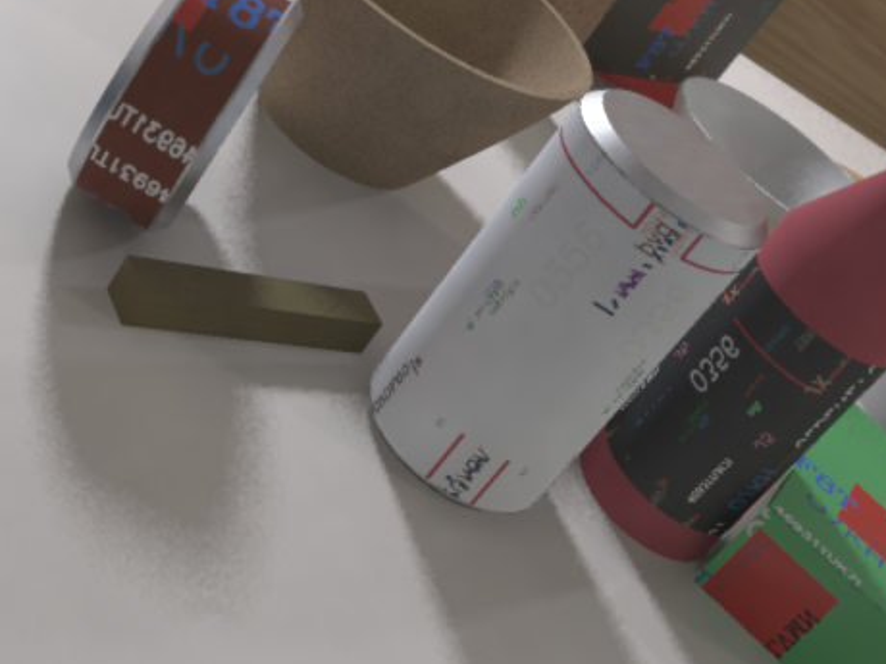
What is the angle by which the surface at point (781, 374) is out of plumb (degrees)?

0

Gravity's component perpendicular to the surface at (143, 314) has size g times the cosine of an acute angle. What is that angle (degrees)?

90

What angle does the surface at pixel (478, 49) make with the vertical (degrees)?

24

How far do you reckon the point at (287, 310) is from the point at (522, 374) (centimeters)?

8

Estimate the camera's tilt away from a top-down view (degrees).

61

